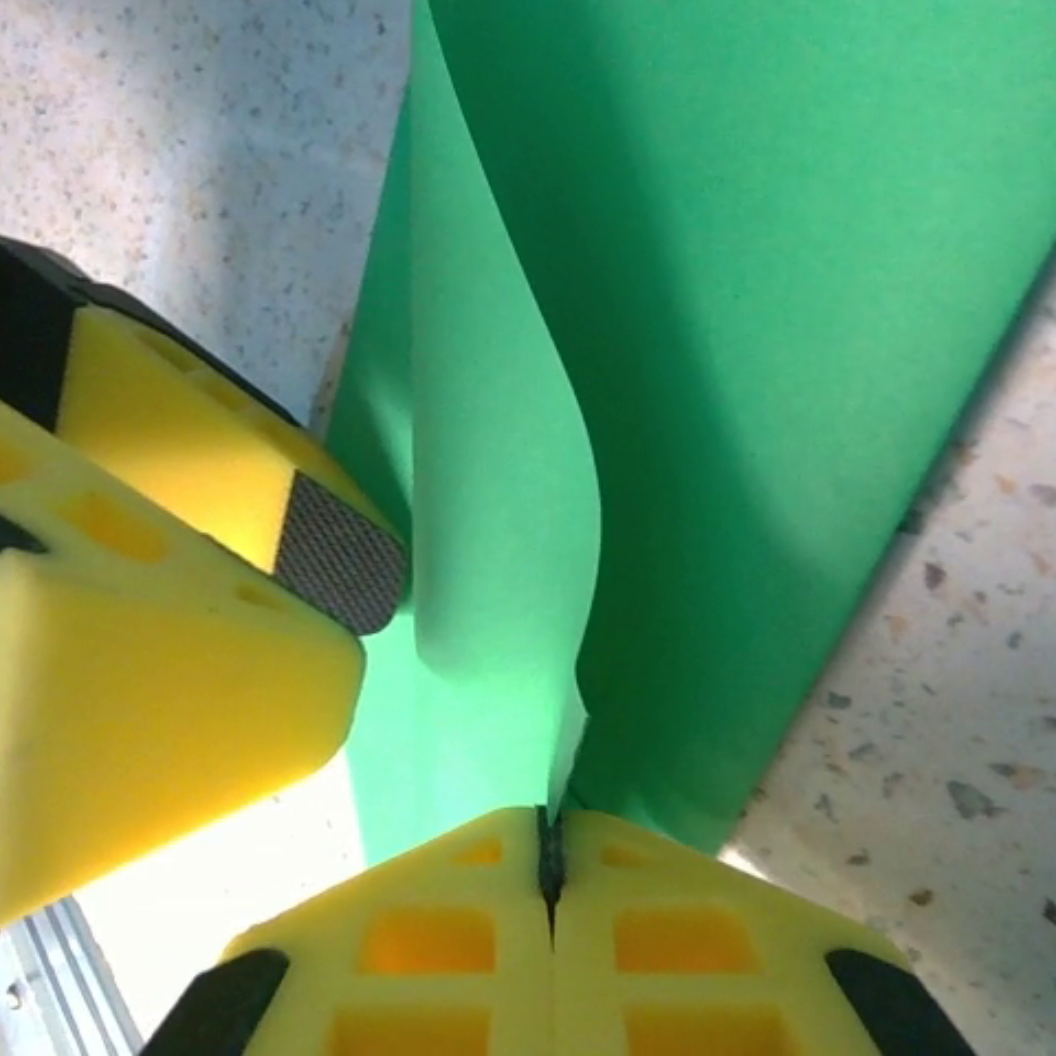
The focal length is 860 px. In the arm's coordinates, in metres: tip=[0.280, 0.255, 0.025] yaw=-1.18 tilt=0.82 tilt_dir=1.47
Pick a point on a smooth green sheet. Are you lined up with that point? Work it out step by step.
Smooth green sheet: at (771, 221)
Where the gripper would land if it went straight down: (647, 809)
Offset right in the picture ≈ 0.017 m
Offset up in the picture ≈ 0.065 m
Picture right, in the arm's axes = (cos(yaw), sin(yaw)) = (cos(-1.18), sin(-1.18)) = (0.381, -0.925)
Picture up, in the arm's axes = (-sin(yaw), cos(yaw)) = (0.925, 0.381)
Move = offset right × picture right + offset up × picture up = 0.017 × (0.381, -0.925) + 0.065 × (0.925, 0.381) = (0.067, 0.009) m
New position = tip + move = (0.280, 0.255) + (0.067, 0.009) = (0.347, 0.264) m
Distance to move = √(0.067² + 0.009²) = 0.068 m
Lined up (within 0.02 m)? 0.068 ≥ 0.02, so no
